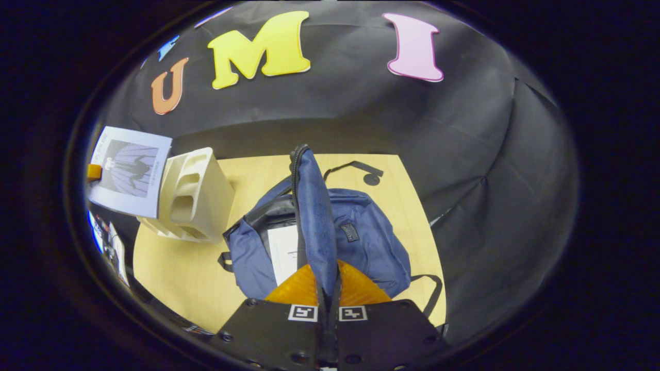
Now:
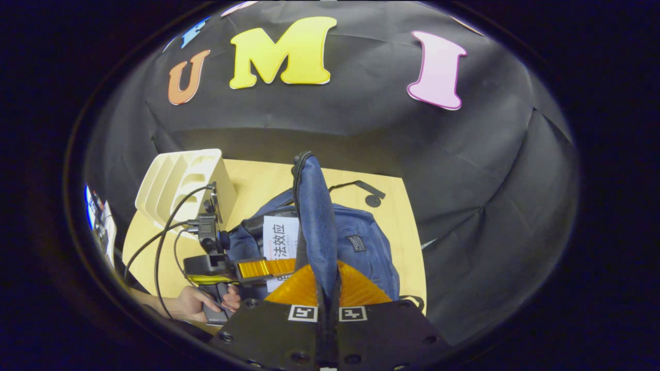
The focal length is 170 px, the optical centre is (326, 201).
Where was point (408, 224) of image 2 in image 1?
[412, 199]
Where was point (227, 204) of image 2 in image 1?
[225, 202]
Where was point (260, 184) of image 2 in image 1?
[256, 178]
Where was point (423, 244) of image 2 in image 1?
[430, 221]
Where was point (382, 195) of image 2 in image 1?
[380, 172]
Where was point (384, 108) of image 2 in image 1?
[368, 86]
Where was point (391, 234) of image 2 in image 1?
[395, 212]
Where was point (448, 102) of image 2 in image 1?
[430, 74]
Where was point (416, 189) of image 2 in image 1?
[414, 164]
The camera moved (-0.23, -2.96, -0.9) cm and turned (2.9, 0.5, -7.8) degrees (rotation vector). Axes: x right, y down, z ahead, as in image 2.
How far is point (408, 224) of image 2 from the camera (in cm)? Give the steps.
Match in image 1: (412, 199)
Lens distortion: too large to triangulate
Depth by eye ≈ 49.6 cm
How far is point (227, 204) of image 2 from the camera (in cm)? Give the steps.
Match in image 1: (225, 202)
Lens distortion: too large to triangulate
Depth by eye ≈ 46.2 cm
